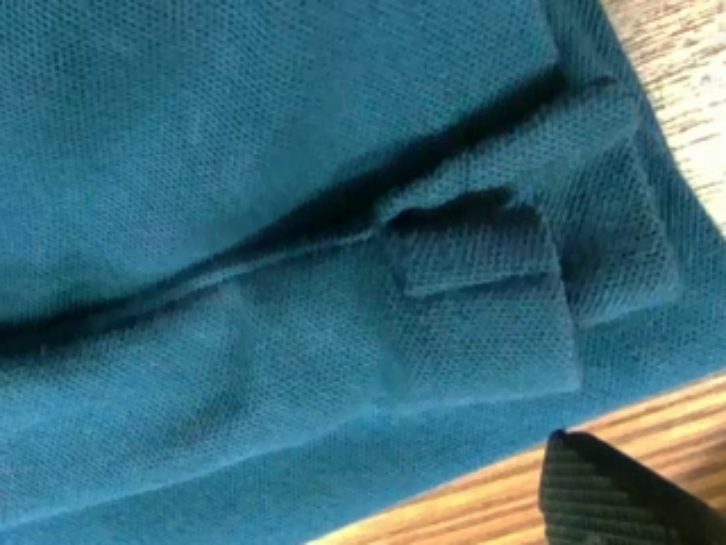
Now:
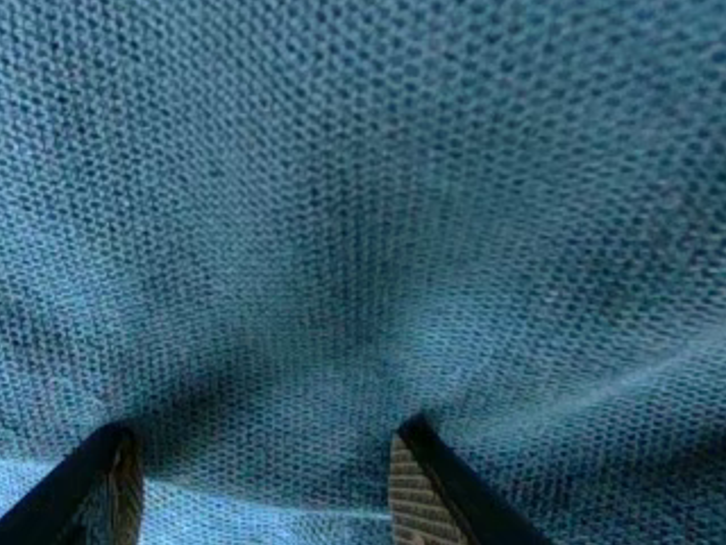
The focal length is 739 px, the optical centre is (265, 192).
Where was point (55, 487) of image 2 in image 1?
on the gripper
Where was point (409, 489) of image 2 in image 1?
on the gripper
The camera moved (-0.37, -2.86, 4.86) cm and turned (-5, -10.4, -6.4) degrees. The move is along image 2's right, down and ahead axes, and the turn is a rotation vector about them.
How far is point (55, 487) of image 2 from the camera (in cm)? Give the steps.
Same point in image 1: it moves with the camera, so can't triangulate
Depth ≈ 7.2 cm
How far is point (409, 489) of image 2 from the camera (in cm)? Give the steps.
Same point in image 1: it moves with the camera, so can't triangulate
Depth ≈ 9.0 cm
